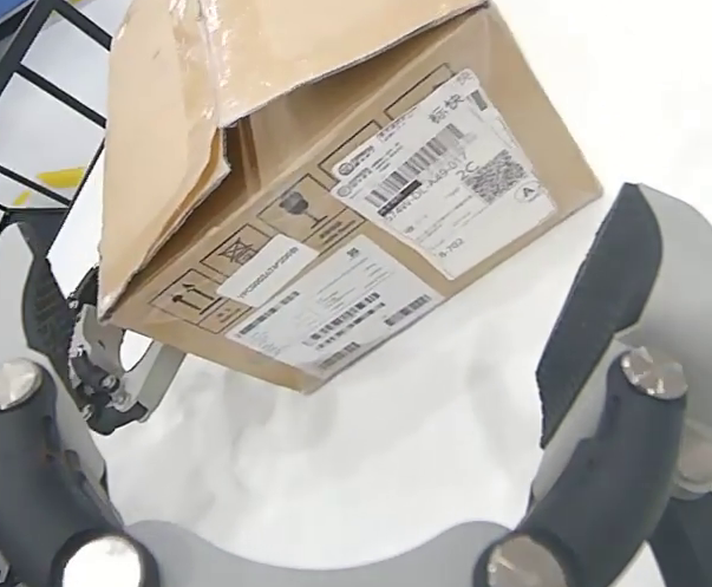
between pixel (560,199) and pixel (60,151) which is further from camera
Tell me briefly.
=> Pixel (60,151) sits farther back.
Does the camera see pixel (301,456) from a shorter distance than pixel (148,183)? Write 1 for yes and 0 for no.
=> 0
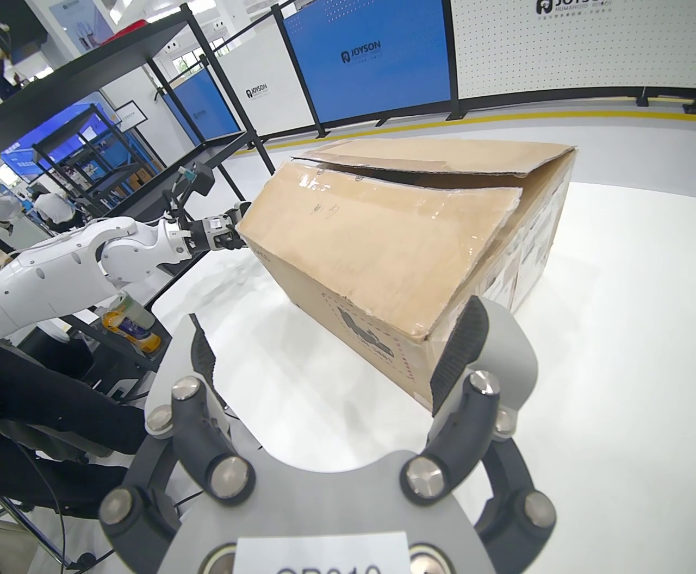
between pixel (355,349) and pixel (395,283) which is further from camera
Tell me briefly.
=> Pixel (355,349) sits farther back.
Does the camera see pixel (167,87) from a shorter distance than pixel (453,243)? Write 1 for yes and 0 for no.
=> 0
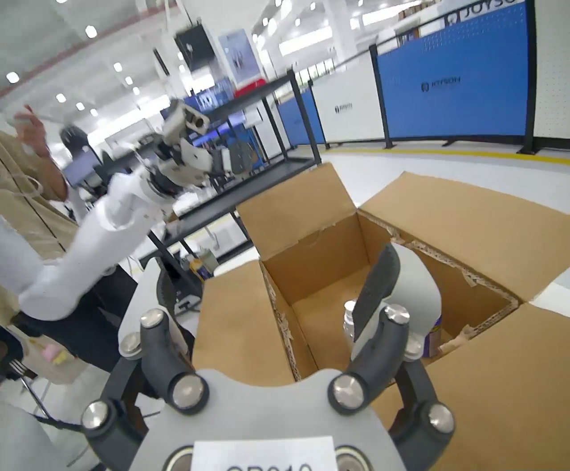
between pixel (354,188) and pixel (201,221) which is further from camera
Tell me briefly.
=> Pixel (354,188) sits farther back.
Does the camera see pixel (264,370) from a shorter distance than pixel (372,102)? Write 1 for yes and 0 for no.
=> 1
